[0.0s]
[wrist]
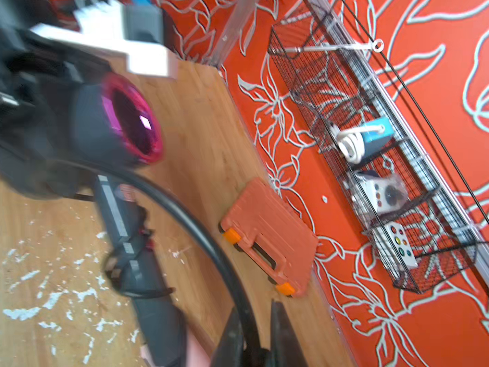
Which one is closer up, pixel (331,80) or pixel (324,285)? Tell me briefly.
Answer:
Comparing pixel (331,80) and pixel (324,285), the smaller distance from the camera belongs to pixel (331,80).
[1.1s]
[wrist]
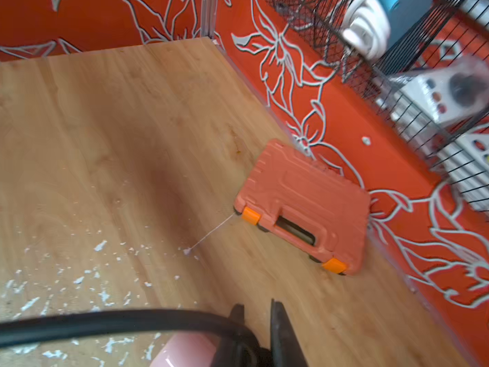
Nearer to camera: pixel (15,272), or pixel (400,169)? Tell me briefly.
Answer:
Between pixel (15,272) and pixel (400,169), the one that comes first in depth is pixel (15,272).
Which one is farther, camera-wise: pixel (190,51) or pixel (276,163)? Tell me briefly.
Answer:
Given pixel (190,51) and pixel (276,163), the farther one from the lens is pixel (190,51).
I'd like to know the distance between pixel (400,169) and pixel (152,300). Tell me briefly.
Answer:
Pixel (400,169) and pixel (152,300) are 0.506 m apart.
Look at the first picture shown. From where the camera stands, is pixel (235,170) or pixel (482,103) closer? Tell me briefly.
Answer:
Between pixel (482,103) and pixel (235,170), the nearer to the camera turns out to be pixel (482,103).
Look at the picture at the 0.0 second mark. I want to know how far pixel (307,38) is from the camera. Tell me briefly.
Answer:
Looking through the camera, pixel (307,38) is about 0.617 m away.
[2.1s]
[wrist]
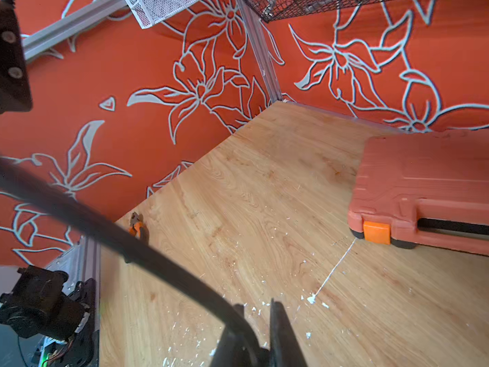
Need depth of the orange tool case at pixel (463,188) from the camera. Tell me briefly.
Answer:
The orange tool case at pixel (463,188) has a depth from the camera of 0.286 m.
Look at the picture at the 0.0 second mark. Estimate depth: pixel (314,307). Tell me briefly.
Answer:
Pixel (314,307) appears at a camera distance of 0.514 m.
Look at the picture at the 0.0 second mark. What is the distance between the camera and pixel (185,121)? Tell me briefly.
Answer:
Pixel (185,121) sits 0.718 m from the camera.
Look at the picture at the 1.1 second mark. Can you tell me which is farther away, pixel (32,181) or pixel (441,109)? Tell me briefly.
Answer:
When pixel (32,181) and pixel (441,109) are compared by camera distance, the farther is pixel (32,181).
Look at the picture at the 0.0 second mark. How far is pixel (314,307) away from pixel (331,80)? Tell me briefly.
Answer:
The distance separating pixel (314,307) and pixel (331,80) is roughly 0.543 m.
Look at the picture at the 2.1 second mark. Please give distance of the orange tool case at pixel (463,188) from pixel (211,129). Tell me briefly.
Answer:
The straight-line distance between the orange tool case at pixel (463,188) and pixel (211,129) is 0.690 m.
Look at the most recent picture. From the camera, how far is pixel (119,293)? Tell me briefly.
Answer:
The estimated depth of pixel (119,293) from the camera is 0.513 m.
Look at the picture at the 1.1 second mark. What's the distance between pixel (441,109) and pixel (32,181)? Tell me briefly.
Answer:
Between pixel (441,109) and pixel (32,181), the distance is 0.632 m.
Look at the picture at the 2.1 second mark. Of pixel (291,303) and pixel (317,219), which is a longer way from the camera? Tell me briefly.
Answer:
When pixel (291,303) and pixel (317,219) are compared by camera distance, the farther is pixel (317,219).
